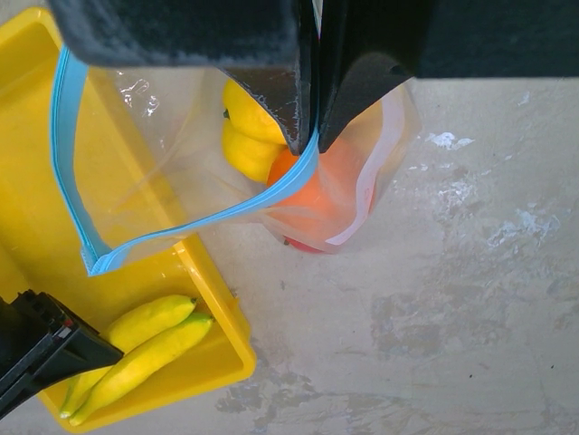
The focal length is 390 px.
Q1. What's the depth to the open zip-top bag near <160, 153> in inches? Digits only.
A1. 15.2

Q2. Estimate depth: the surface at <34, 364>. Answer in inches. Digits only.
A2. 13.0

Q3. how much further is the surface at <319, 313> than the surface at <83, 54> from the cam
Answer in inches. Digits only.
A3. 15.5

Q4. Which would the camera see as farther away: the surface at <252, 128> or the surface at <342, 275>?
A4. surface at <342, 275>

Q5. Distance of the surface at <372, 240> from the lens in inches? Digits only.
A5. 15.5

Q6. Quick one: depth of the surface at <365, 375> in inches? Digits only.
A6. 17.5

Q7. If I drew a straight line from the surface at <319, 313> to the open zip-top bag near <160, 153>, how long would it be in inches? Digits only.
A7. 9.3

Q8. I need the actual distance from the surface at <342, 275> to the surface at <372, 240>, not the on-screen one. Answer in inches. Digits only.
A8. 2.0

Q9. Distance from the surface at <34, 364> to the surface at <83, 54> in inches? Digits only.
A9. 15.2

